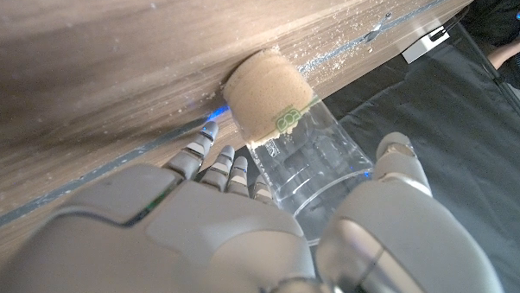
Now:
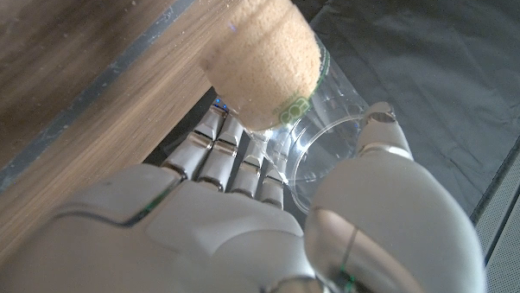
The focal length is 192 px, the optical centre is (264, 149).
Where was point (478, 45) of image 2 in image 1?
[491, 189]
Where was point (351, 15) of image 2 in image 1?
[370, 129]
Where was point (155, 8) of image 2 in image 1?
[198, 111]
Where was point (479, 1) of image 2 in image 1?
[490, 149]
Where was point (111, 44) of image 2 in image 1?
[146, 135]
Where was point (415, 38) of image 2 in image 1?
[429, 166]
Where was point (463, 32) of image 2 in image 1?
[476, 173]
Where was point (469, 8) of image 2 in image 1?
[481, 153]
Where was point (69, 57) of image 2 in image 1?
[101, 145]
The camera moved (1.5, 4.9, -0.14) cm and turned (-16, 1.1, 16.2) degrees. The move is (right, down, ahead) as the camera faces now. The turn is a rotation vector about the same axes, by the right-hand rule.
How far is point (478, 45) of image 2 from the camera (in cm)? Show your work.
In image 1: (491, 189)
Lens distortion: small, but non-square pixels can throw off triangulation
Depth ~ 62.2 cm
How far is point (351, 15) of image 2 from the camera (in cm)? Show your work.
In image 1: (370, 129)
Lens distortion: small, but non-square pixels can throw off triangulation
Depth ~ 53.1 cm
